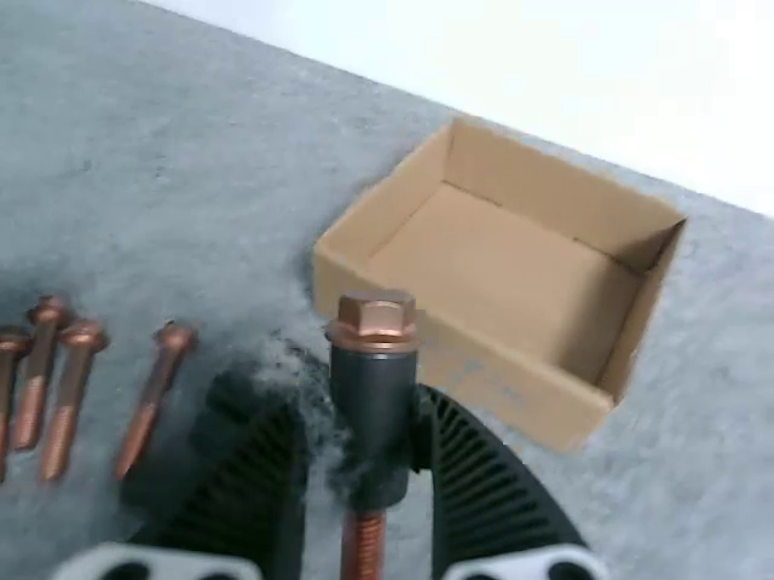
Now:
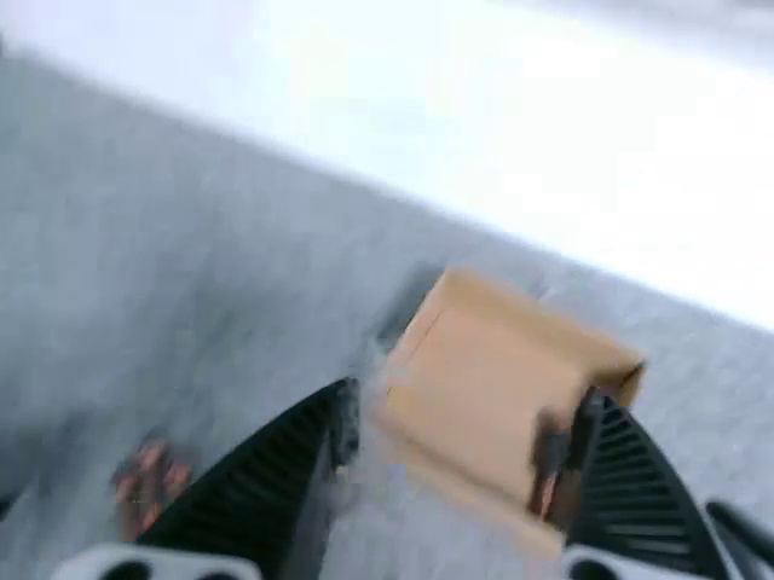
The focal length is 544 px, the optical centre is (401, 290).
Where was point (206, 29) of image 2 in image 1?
out of view
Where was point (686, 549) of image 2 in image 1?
on the gripper
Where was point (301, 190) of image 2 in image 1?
[271, 80]
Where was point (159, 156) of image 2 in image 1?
[108, 41]
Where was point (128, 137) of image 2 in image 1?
[76, 24]
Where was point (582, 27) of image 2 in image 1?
out of view
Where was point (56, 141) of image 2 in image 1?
out of view
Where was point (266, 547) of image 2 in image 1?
on the gripper
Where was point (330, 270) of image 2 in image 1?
[301, 150]
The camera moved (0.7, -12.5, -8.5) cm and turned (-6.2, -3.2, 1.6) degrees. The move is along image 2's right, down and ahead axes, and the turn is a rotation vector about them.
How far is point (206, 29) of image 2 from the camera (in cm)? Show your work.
Match in image 1: out of view, so can't triangulate
Depth ~ 48.8 cm
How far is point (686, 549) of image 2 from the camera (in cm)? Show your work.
Match in image 1: it moves with the camera, so can't triangulate
Depth ~ 8.1 cm
